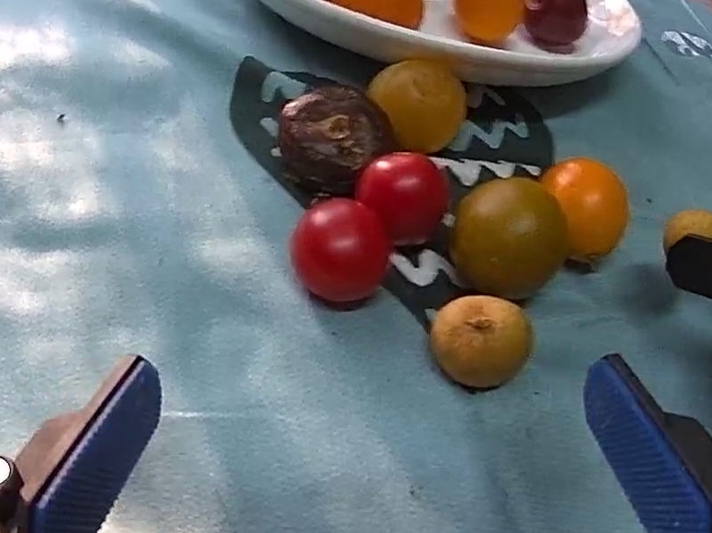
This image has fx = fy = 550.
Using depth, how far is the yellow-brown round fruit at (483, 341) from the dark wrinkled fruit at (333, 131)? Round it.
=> about 0.09 m
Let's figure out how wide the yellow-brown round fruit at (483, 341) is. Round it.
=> about 0.03 m
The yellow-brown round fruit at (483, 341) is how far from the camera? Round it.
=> about 0.14 m
